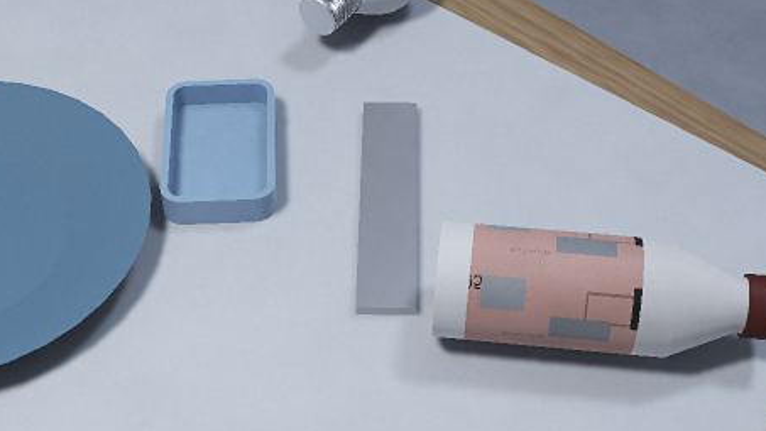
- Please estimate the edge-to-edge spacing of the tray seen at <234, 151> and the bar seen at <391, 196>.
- 4.4 centimeters.
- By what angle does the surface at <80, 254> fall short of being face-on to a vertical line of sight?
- 21 degrees.
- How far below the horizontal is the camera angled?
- 46 degrees.
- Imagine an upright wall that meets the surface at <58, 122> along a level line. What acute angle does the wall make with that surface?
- 70 degrees.
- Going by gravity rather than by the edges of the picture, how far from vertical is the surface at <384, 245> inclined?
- 90 degrees.
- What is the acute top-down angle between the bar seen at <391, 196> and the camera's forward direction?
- 1 degree.
